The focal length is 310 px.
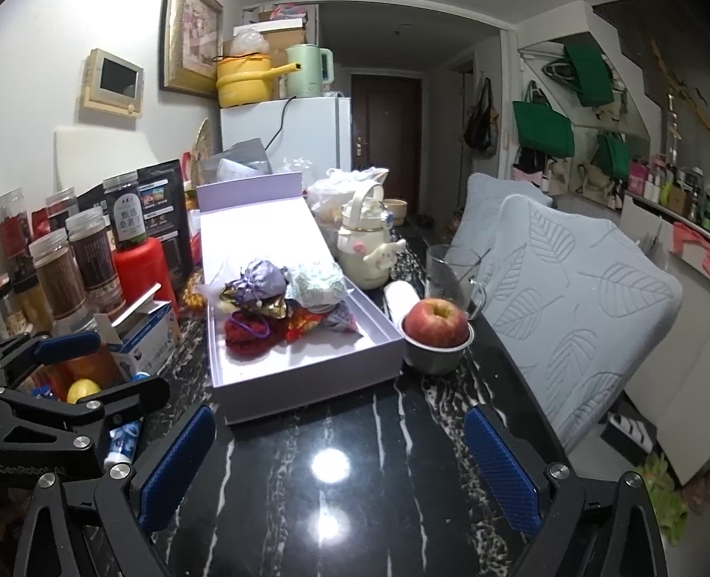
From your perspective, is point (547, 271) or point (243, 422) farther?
point (547, 271)

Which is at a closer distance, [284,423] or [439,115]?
[284,423]

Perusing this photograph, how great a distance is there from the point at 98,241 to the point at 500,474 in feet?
1.508

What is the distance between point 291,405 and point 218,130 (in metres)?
1.295

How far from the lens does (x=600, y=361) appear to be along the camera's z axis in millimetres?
335

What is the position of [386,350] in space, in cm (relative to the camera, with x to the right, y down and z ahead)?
(3.6, 7.1, 34.4)

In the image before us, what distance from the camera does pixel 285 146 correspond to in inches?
42.23

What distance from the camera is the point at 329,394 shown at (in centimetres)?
33.4

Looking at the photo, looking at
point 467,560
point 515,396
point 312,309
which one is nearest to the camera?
point 467,560

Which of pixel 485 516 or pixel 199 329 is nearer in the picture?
pixel 485 516

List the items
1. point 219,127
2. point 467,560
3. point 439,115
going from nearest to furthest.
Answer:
point 467,560
point 219,127
point 439,115

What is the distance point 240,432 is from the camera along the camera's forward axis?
0.285 metres

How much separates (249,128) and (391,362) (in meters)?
1.074

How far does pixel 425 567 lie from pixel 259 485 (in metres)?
0.168

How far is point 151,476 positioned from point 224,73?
1282 millimetres

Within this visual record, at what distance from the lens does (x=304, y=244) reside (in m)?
0.543

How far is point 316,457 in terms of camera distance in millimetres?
264

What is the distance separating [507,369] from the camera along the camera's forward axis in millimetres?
379

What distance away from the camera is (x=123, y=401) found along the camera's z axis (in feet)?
0.330

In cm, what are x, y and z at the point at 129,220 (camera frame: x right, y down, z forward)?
(-32.8, -11.0, 35.2)

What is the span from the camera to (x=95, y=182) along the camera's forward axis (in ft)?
1.425

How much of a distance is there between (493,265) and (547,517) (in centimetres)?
63.5

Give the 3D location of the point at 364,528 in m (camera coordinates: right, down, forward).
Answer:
(0.011, 0.200, 0.198)
